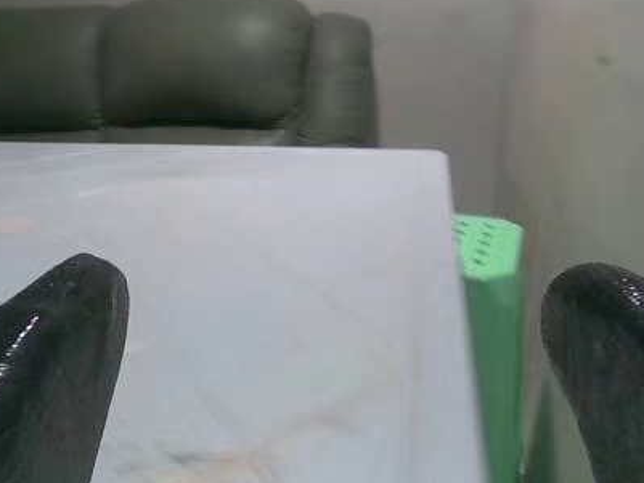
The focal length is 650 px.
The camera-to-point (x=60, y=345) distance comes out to 0.072 m.
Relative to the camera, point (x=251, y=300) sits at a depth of 0.414 m.
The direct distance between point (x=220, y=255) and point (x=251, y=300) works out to 0.088 m.
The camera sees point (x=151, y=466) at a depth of 0.257 m.
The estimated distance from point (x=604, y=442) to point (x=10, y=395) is 0.074 m.
